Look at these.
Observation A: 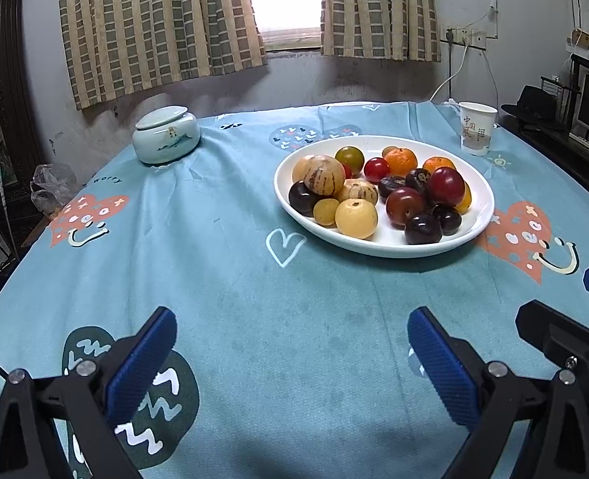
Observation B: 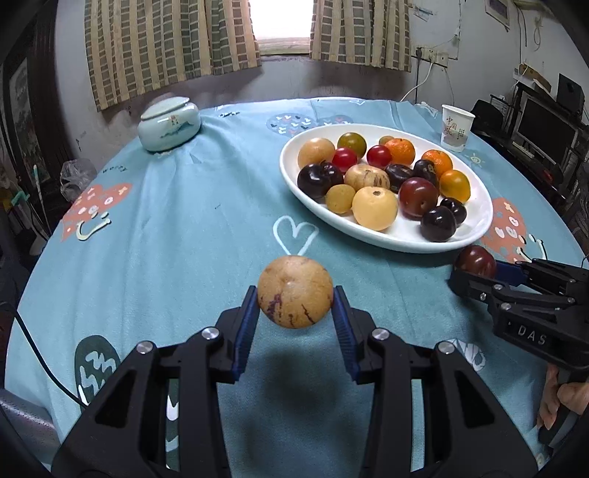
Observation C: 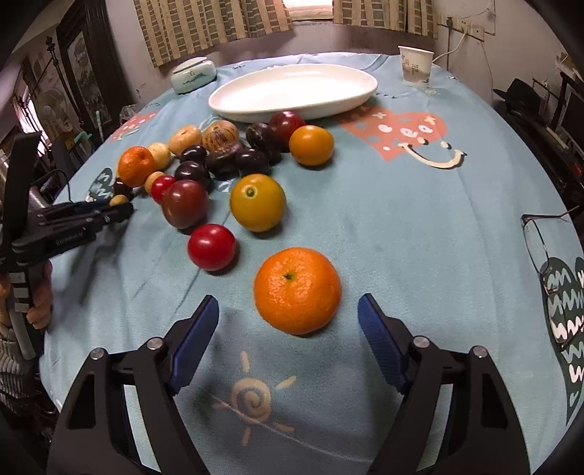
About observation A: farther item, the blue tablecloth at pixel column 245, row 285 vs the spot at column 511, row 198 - the spot at column 511, row 198
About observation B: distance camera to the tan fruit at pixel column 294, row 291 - 10.6 centimetres
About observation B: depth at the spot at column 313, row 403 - 10.6 centimetres
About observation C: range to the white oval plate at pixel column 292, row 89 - 32.2 centimetres
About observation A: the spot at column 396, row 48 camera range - 76.9 centimetres
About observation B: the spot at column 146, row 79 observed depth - 69.9 centimetres
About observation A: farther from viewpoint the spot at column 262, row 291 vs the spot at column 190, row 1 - the spot at column 190, row 1
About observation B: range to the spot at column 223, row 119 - 42.6 centimetres
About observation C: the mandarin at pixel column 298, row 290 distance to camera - 9.9 centimetres
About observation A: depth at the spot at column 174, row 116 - 45.6 centimetres
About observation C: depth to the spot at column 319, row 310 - 9.8 centimetres
